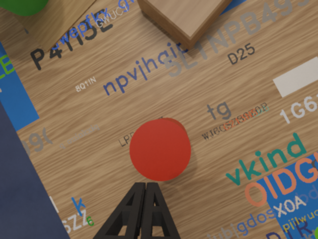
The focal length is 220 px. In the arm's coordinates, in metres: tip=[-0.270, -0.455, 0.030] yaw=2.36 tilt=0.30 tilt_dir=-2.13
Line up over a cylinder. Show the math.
Cylinder: at (160, 149)
Where the gripper would land: (159, 159)
Gap right in the picture ≈ 0.006 m
Gap up in the picture ≈ 0.018 m
Picture right, in the arm's axes = (cos(yaw), sin(yaw)) = (cos(2.36), sin(2.36)) = (-0.710, 0.704)
Picture up, in the arm's axes = (-sin(yaw), cos(yaw)) = (-0.704, -0.710)
Move = gap right * picture right + gap up * picture up = 0.006 * (-0.710, 0.704) + 0.018 * (-0.704, -0.710) = (-0.017, -0.009) m
Goal = tip + move = (-0.270, -0.455) + (-0.017, -0.009) = (-0.287, -0.464) m
Distance to move = sqrt((-0.017)^2 + (-0.009)^2) = 0.019 m
Lined up already (within 0.02 m)? 0.019 < 0.02, so yes
